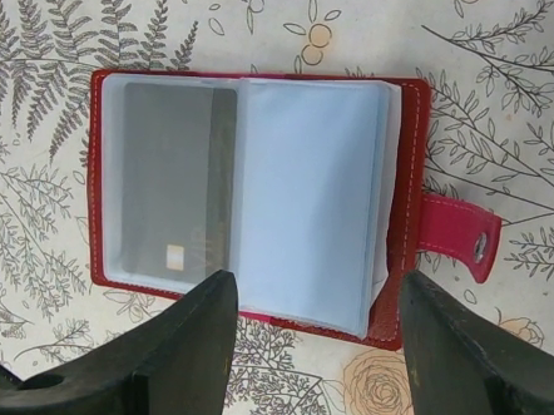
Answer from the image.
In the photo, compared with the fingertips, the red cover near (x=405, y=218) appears higher.
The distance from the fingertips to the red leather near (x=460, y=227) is 7 cm.
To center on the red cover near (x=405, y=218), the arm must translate right.
